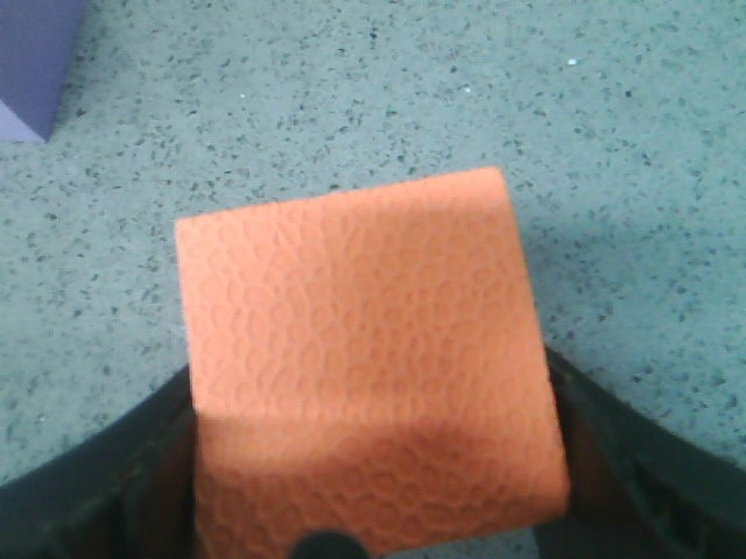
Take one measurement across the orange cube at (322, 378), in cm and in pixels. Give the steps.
True span ≈ 5.6 cm
Edges: (192, 400), (542, 343)
Span in pixels = √((542 − 192)² + (400 − 343)²) = 355 px
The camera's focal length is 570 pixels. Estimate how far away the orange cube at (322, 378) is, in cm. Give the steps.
Distance from the camera = focal length × true span / span in pixels = 570 × 5.6 / 355 = 9.0 cm
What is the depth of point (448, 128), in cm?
17.9
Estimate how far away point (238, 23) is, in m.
0.19
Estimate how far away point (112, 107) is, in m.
0.18
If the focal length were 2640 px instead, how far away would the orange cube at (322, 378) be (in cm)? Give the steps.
Distance from the camera = focal length × true span / span in pixels = 2640 × 5.6 / 355 = 41.6 cm
